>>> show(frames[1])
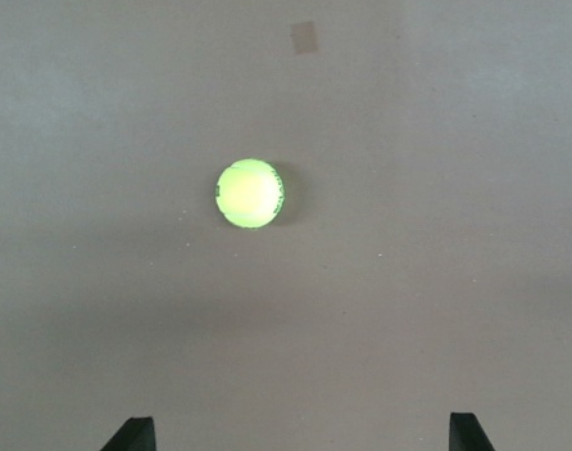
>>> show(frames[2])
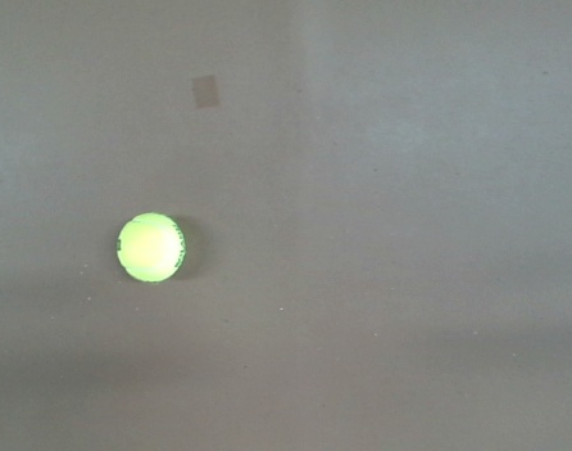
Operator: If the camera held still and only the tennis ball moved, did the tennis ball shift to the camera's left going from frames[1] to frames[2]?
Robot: yes
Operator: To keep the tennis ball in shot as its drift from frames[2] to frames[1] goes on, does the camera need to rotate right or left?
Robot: right
